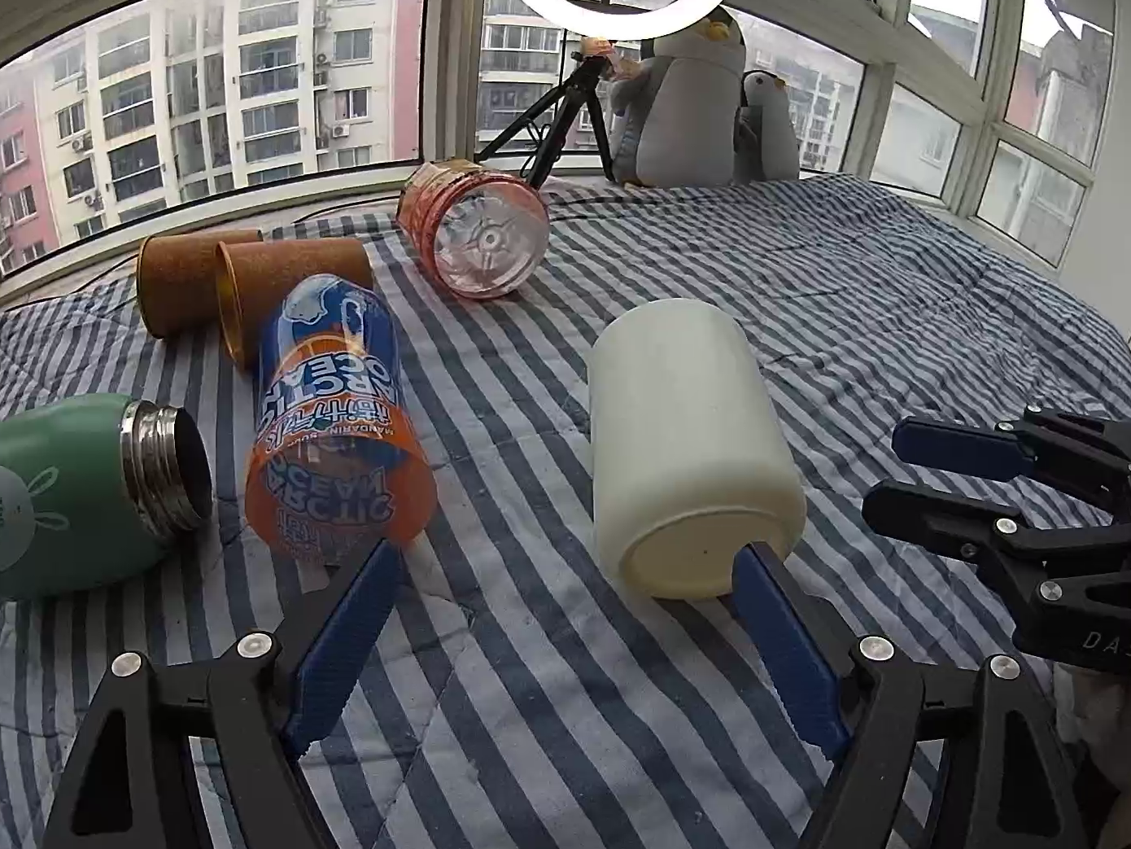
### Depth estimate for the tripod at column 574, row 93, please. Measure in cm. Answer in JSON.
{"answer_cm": 48.3}

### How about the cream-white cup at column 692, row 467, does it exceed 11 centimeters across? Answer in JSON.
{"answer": false}

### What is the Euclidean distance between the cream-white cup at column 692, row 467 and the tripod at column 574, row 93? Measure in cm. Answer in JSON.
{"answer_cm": 50.5}

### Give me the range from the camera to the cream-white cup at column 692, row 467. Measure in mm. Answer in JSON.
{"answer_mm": 136}

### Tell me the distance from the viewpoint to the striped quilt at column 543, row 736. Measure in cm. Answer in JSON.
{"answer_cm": 12.9}

